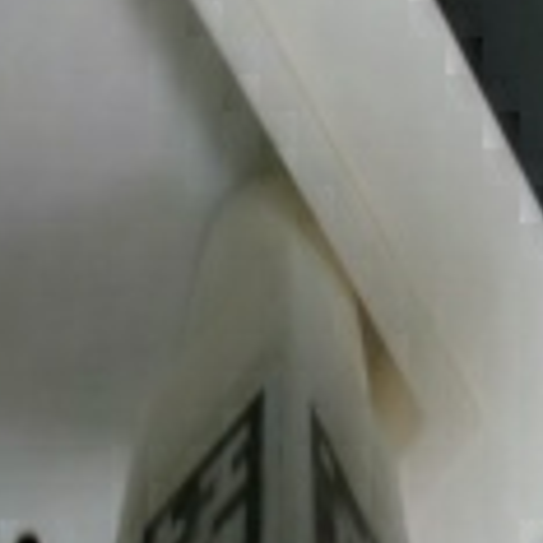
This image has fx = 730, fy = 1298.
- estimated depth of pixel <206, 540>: 3 inches.
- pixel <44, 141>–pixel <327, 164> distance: 2 inches.
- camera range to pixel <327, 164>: 4 inches.
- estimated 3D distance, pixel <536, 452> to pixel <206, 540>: 3 inches.
